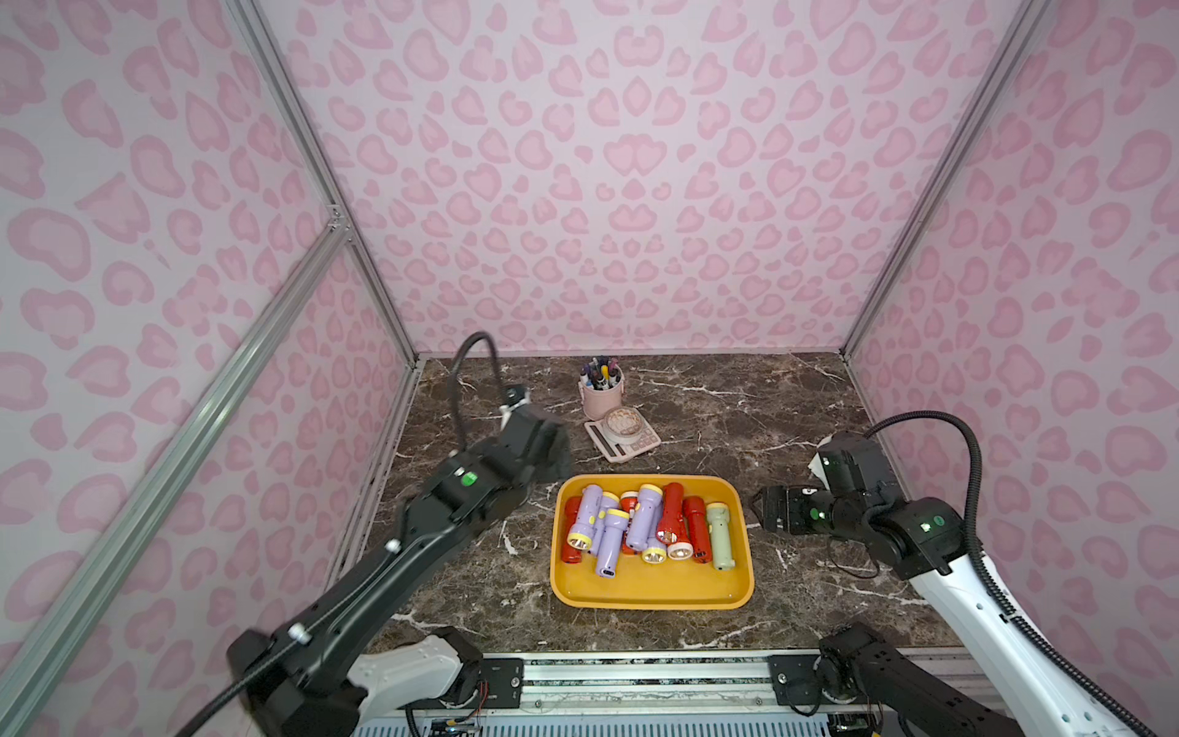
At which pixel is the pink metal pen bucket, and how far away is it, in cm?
(599, 406), 106.6 cm
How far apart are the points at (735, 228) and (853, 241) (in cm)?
27.1
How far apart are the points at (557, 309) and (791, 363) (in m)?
0.627
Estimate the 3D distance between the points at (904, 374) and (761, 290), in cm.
37.7
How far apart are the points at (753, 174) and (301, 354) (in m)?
0.937
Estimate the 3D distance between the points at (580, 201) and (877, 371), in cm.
83.8
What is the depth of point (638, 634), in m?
0.802
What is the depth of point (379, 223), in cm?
97.9
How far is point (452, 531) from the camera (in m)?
0.461
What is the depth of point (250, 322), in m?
0.737
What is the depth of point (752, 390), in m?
1.153
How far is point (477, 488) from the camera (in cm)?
49.0
